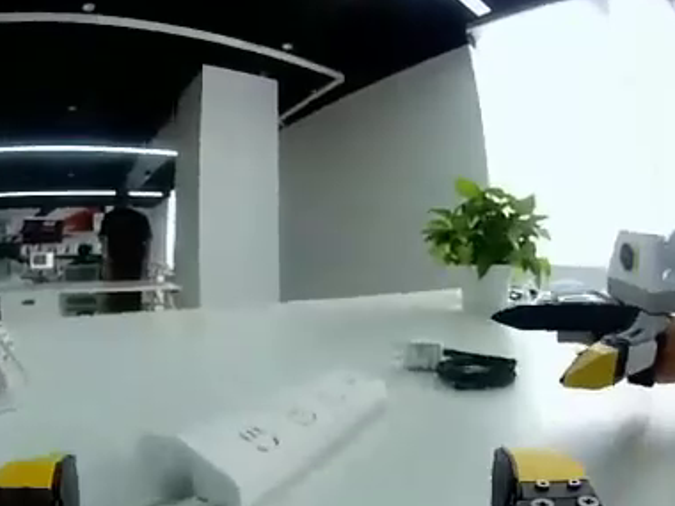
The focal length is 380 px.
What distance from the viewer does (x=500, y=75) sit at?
2.279 metres

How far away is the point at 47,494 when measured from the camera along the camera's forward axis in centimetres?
5.7

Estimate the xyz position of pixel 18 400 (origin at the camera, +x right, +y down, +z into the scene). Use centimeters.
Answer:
(-31.4, 14.4, 25.3)

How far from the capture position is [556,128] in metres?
2.007

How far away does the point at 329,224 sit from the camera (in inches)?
143.57

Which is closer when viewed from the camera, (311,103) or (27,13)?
(27,13)

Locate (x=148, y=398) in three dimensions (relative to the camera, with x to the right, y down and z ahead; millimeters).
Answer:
(-184, 144, 318)

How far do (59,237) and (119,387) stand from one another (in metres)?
4.962

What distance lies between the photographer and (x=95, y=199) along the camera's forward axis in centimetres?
461.3

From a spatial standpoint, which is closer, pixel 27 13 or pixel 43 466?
pixel 43 466

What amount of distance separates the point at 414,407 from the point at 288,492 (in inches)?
6.82

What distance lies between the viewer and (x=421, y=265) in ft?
9.312

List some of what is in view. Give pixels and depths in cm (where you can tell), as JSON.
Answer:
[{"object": "potted plant", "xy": [489, 238], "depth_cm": 90.8}, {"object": "coiled black cable", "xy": [476, 368]}, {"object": "white power strip", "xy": [269, 441], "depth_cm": 20.8}]

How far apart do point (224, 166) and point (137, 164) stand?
292.2 cm

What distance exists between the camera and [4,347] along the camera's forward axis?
11.42 inches

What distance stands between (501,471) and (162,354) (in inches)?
20.64

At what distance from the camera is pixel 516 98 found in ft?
7.244

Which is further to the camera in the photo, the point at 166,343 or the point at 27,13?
the point at 27,13
